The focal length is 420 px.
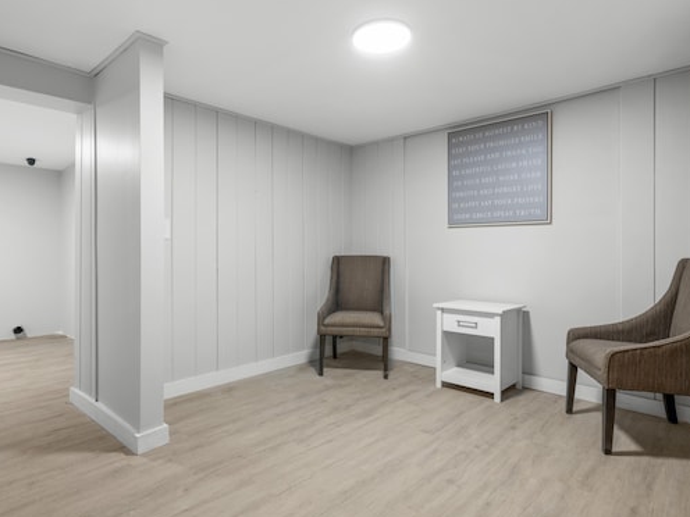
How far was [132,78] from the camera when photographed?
227 centimetres

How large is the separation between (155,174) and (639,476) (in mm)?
2887

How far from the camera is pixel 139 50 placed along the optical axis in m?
2.21

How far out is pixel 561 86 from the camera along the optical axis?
2956mm

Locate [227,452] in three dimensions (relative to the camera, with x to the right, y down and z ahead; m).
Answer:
(-0.64, 1.05, 2.25)

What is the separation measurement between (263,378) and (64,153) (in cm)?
371

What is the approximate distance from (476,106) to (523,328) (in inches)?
71.6

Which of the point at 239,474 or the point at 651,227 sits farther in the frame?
the point at 651,227

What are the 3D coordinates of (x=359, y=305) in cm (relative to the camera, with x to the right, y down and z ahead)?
(14, 46, 412)

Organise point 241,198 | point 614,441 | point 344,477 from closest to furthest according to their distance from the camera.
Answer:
point 344,477 → point 614,441 → point 241,198

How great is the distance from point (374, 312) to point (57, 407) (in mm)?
2611

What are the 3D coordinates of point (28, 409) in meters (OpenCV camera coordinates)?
(-2.20, 1.05, 2.84)

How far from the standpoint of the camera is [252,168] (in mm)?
3653

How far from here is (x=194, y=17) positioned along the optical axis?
206 centimetres

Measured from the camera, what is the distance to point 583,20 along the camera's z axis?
83.5 inches

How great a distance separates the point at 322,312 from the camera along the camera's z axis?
366 cm

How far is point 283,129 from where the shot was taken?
392cm

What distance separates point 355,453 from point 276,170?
256 centimetres

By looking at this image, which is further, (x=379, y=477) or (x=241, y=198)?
(x=241, y=198)

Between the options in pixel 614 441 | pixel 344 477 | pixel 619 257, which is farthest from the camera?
pixel 619 257

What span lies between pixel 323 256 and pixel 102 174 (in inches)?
88.0

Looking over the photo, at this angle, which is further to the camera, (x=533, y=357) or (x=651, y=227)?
(x=533, y=357)

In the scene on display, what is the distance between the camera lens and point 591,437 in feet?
8.09
